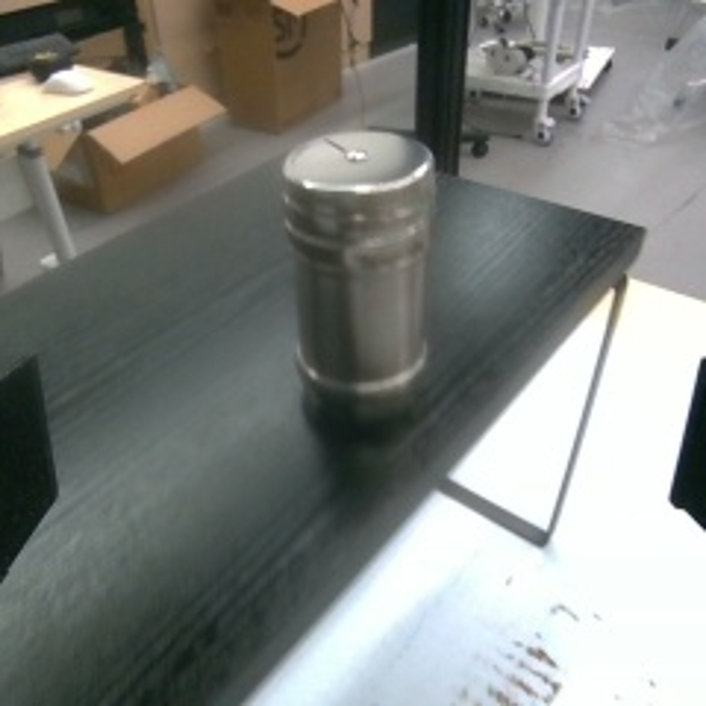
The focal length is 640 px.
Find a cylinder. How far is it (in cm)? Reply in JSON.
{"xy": [357, 277], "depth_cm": 17.0}
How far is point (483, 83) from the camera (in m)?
2.539
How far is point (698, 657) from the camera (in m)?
0.348
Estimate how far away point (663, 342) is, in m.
0.556
